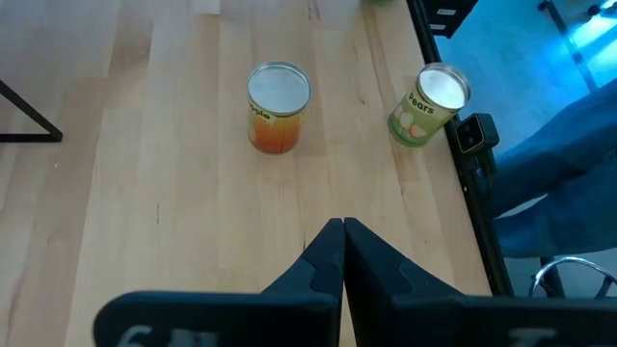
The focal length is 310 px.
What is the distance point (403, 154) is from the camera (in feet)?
1.449

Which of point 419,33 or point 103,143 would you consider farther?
point 419,33

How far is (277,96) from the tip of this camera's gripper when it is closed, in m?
0.244

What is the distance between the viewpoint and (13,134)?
0.356 meters

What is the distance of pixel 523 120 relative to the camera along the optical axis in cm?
161.2

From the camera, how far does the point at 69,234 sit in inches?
13.01

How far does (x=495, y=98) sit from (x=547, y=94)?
350 millimetres

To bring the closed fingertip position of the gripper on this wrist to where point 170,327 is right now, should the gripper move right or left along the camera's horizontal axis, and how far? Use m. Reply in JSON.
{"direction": "left", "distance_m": 0.026}

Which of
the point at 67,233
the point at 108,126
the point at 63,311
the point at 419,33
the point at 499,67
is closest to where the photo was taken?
the point at 63,311

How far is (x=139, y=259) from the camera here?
334mm

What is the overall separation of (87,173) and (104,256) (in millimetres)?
101

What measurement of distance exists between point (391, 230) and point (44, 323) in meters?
0.379

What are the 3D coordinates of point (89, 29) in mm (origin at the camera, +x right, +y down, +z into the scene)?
(-309, -205, 429)

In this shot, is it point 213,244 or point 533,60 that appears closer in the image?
point 213,244

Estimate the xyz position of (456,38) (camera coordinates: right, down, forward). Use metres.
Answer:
(0.836, -0.797, 1.782)

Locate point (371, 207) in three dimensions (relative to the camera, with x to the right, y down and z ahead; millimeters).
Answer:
(78, 40, 403)

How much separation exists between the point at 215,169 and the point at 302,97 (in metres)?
0.142

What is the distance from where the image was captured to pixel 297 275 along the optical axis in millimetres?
65

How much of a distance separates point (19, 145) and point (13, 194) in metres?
0.060

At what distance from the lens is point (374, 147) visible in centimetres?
43.7

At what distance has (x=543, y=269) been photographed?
3.683 ft

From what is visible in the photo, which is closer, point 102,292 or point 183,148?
point 102,292

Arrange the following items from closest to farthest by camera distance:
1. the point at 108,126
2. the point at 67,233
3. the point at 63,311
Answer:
the point at 63,311 → the point at 67,233 → the point at 108,126

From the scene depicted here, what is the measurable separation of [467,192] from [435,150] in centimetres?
7.3

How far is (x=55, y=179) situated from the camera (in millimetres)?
349

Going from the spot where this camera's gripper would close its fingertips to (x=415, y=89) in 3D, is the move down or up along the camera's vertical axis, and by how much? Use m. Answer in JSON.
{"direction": "up", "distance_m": 0.125}

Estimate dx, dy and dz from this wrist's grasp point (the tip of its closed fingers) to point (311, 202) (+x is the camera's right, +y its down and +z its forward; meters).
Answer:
(-0.009, 0.014, 0.281)
